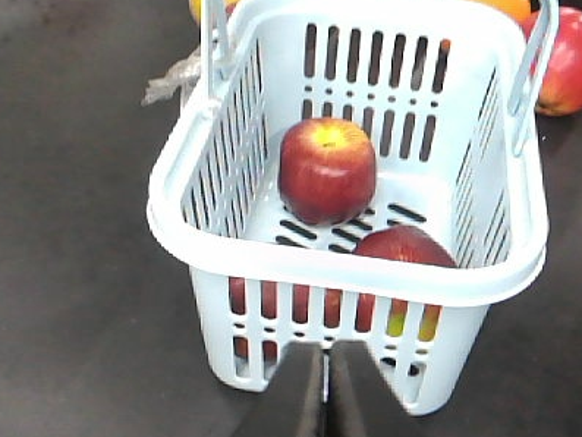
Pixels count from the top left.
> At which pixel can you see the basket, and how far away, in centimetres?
343,272, 31.9 cm
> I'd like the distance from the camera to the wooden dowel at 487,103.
I'd need a view that shows the wooden dowel, and this one doesn't.
